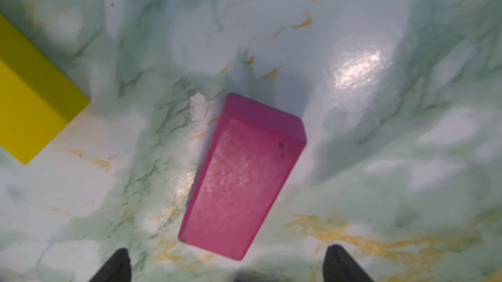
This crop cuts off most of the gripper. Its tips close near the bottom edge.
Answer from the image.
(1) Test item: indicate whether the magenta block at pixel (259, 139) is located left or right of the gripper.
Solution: right
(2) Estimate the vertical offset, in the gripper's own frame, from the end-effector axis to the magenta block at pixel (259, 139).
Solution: up 3.8 centimeters
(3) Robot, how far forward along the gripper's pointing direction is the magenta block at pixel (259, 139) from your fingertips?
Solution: 1.3 centimeters
